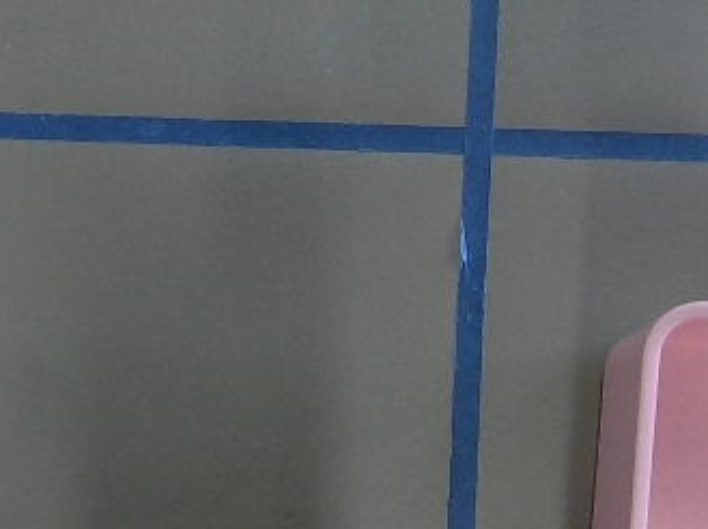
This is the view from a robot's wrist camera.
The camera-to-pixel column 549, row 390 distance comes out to 355 mm.
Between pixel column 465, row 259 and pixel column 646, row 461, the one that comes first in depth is pixel column 646, row 461.
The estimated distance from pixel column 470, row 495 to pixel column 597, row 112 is 145 mm.
